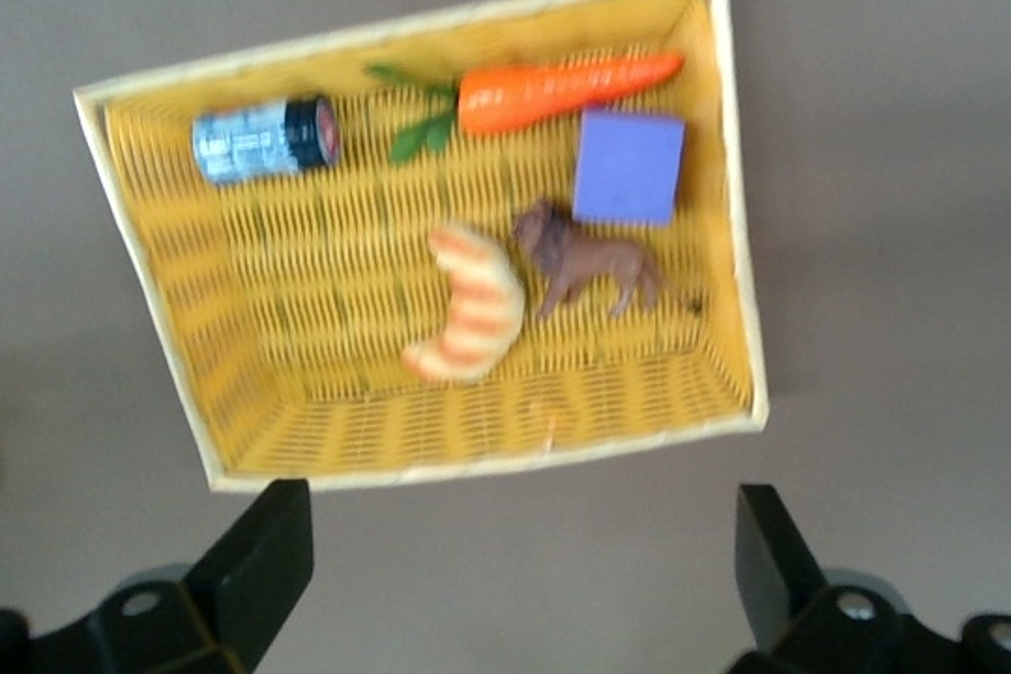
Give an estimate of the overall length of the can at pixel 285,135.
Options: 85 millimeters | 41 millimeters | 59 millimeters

85 millimeters

